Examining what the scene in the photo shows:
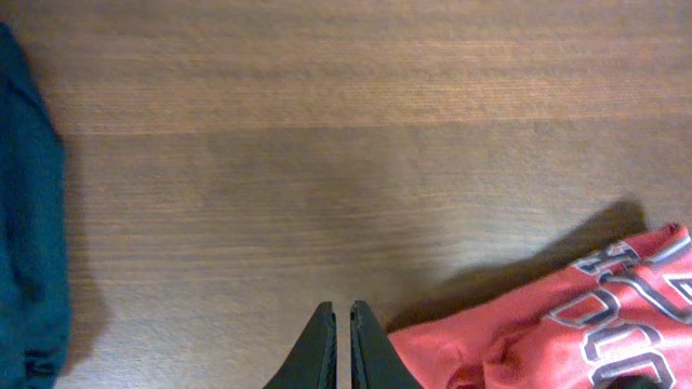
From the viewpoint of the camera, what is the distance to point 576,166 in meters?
0.273

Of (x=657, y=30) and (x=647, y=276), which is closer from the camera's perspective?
(x=647, y=276)

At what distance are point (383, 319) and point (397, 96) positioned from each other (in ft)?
0.543

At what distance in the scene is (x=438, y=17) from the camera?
257 mm

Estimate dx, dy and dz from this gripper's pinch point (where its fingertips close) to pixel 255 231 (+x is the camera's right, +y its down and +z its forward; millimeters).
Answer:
(-65, -8, 156)

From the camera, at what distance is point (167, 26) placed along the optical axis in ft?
0.788

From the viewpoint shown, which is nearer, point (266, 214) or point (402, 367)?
point (402, 367)

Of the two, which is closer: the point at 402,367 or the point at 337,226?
the point at 402,367

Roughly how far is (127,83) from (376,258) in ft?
0.702

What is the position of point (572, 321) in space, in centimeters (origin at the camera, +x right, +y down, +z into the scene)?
(15.0, 8.4, 23.2)

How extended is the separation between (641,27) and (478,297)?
9.76 inches

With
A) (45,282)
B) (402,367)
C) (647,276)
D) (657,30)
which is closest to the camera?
(402,367)

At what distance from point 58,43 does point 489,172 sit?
316mm

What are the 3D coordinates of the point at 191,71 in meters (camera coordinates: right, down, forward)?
(-0.108, -0.086, 0.243)

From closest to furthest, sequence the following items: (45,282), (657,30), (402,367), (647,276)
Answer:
(402,367)
(45,282)
(647,276)
(657,30)

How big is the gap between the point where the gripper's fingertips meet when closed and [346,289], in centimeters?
16.7

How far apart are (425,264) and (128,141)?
230 millimetres

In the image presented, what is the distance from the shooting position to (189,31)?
0.242 m

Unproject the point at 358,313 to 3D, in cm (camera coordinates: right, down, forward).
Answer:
(0.3, 2.8, 8.4)

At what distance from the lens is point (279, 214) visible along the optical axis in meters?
0.252

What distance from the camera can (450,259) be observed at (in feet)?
0.871

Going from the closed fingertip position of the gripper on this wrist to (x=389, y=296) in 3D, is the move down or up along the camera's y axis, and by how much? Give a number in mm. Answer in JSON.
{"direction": "down", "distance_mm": 42}

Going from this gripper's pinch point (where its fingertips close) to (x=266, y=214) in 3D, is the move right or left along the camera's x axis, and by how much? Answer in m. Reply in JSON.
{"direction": "left", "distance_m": 0.057}

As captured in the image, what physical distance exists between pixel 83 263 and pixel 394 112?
243 mm

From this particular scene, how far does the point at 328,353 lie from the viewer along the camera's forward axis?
0.234ft

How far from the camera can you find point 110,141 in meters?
0.240

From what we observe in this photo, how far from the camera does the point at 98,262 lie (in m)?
0.242
